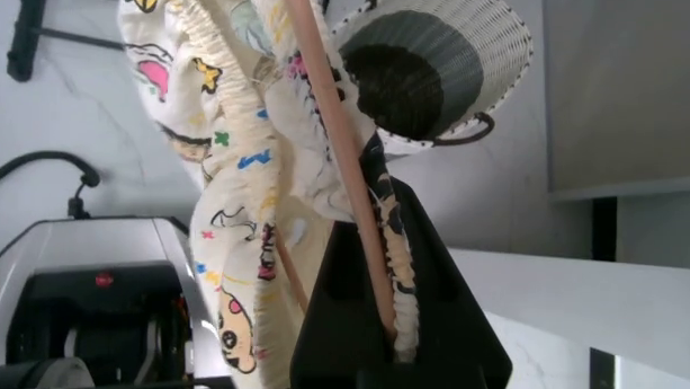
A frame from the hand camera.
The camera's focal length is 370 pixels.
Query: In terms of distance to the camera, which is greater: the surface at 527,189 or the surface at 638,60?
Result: Looks like the surface at 527,189.
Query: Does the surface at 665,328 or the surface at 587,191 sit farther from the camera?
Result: The surface at 587,191 is deeper.
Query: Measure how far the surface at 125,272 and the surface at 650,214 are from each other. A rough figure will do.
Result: It comes to 1.50 meters.
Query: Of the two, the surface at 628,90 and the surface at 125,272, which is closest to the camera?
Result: The surface at 125,272 is closest.
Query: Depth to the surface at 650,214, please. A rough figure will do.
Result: I'd say 1.16 meters.
